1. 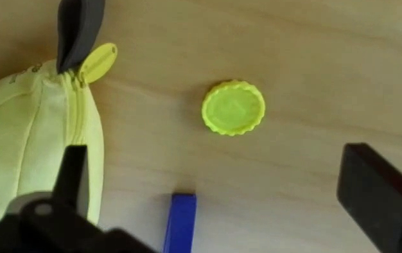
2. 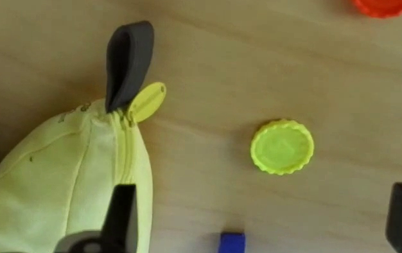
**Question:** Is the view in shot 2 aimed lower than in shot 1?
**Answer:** no

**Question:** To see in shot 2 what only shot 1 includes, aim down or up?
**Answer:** down

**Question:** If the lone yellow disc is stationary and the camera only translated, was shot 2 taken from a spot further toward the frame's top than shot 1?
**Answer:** yes

